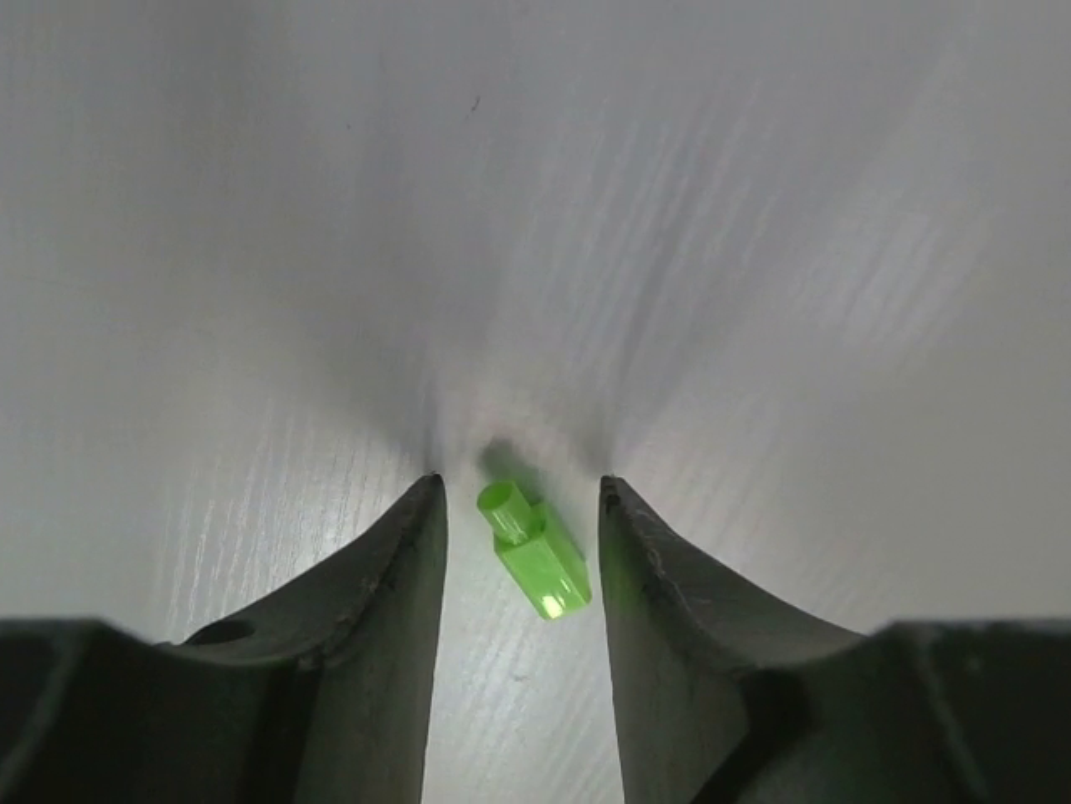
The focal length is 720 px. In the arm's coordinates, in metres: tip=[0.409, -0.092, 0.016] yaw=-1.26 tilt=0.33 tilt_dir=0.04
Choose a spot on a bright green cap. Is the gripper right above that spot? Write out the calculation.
Bright green cap: pixel (536, 555)
Where the gripper would land: (521, 490)
Error right in the image ≈ 0.003 m
Error up in the image ≈ -0.010 m
Image right, in the arm's axes = (cos(yaw), sin(yaw)) = (cos(-1.26), sin(-1.26)) = (0.306, -0.952)
Image up, in the arm's axes = (-sin(yaw), cos(yaw)) = (0.952, 0.306)
Move = error right × image right + error up × image up = 0.003 × (0.306, -0.952) + (-0.010) × (0.952, 0.306) = (-0.009, -0.006) m
New position = tip + move = (0.409, -0.092) + (-0.009, -0.006) = (0.400, -0.098) m
Distance to move = √((-0.009)² + (-0.006)²) = 0.011 m
Lined up (within 0.02 m)? 0.011 < 0.02, so yes
